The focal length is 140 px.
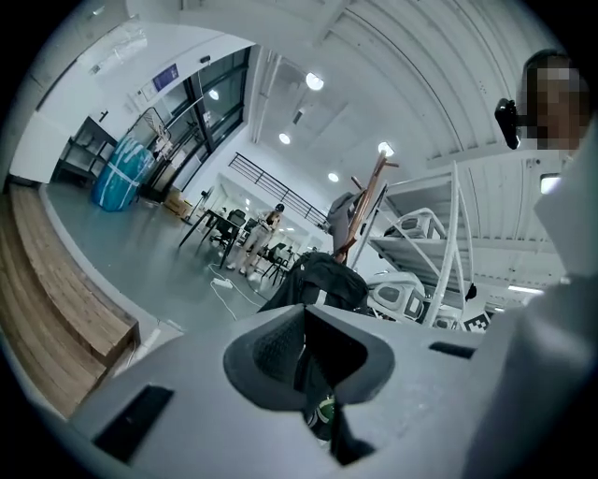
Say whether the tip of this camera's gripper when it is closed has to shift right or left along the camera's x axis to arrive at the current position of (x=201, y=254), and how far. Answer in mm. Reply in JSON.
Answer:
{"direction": "left", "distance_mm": 1675}

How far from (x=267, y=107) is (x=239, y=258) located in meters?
5.18

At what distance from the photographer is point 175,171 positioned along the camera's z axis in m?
3.01

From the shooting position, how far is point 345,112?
3.28 m

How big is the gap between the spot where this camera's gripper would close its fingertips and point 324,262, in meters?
0.30

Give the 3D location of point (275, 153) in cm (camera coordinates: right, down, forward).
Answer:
(-120.0, -383.4, 596.6)

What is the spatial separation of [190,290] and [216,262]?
1.16m

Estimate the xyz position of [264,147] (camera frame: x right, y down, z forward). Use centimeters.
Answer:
(-166.9, -411.5, 579.1)

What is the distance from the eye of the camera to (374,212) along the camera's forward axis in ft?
3.30

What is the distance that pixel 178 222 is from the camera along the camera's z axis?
3.00 metres

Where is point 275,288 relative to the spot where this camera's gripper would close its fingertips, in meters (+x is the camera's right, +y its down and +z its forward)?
(-0.549, 1.052, 2.718)

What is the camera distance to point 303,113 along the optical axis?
11.784ft

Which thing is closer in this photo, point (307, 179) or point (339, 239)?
point (339, 239)

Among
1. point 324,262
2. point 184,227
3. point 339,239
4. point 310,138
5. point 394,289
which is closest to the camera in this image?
point 324,262

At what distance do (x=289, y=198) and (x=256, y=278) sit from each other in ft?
14.36

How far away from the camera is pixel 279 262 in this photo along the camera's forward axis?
126.67 inches

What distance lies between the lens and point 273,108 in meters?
3.85

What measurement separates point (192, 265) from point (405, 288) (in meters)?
2.18

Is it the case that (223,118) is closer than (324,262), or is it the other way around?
(324,262)

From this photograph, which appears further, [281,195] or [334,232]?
[281,195]

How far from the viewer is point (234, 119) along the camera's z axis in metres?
4.12

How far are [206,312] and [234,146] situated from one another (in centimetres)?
628.0

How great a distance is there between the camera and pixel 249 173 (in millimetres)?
5609

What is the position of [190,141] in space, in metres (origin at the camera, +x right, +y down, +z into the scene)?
(-3.069, -2.618, 2.859)

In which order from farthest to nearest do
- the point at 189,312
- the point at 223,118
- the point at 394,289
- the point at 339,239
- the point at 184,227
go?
the point at 223,118 > the point at 184,227 > the point at 189,312 > the point at 394,289 > the point at 339,239

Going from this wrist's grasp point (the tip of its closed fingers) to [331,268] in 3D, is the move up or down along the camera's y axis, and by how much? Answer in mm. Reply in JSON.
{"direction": "down", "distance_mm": 45}

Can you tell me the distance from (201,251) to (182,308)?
5.594 ft
